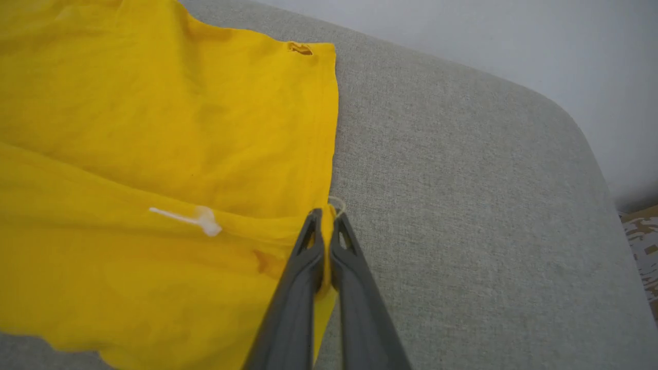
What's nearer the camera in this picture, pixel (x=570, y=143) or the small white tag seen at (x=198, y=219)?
small white tag seen at (x=198, y=219)
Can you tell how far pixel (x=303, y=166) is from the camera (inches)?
6.3
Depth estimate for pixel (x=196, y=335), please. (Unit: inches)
4.2
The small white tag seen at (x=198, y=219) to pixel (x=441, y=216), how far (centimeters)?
15.0
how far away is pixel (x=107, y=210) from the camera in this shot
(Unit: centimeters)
11.7
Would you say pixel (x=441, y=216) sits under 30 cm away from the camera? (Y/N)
Y
